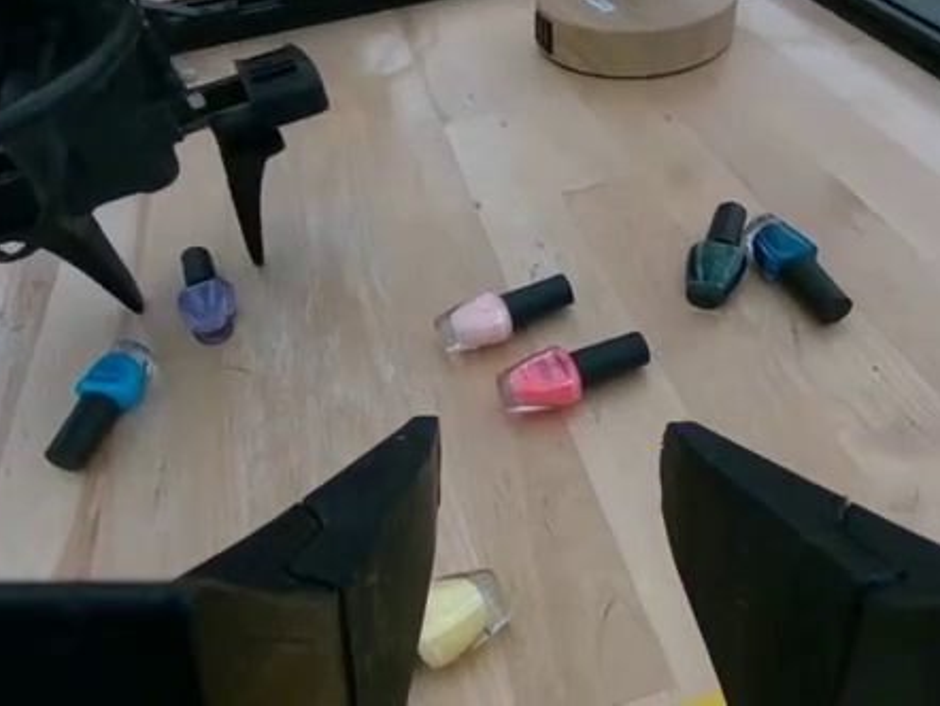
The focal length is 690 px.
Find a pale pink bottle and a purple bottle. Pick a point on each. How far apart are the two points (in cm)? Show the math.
Pale pink bottle: pixel (483, 322), depth: about 29.8 cm
Purple bottle: pixel (209, 294), depth: about 32.6 cm
Difference in the image plane: about 13.1 cm
Depth difference = 32.6 - 29.8 = 2.8 cm
Distance = sqrt(difference in the image plane^2 + depth difference^2) = sqrt(13.1^2 + 2.8^2) = 13.4 cm
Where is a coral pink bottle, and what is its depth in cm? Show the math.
Position in the image: (549, 379)
Opposite edges: (498, 388), (648, 360)
Span in pixels = sqrt((648 - 498)^2 + (388 - 360)^2) = 153 px
Physical span: about 6.2 cm
Depth = focal length * physical span / span in pixels = 690 * 6.2 / 153 = 28.0 cm
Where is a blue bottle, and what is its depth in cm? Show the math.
Position in the image: (781, 249)
Opposite edges: (781, 285), (817, 249)
Span in pixels = sqrt((817 - 781)^2 + (285 - 249)^2) = 51 px
Physical span: about 2.3 cm
Depth = focal length * physical span / span in pixels = 690 * 2.3 / 51 = 31.1 cm
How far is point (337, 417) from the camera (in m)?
0.288
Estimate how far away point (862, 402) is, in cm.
26.6
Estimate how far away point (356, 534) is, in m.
0.066
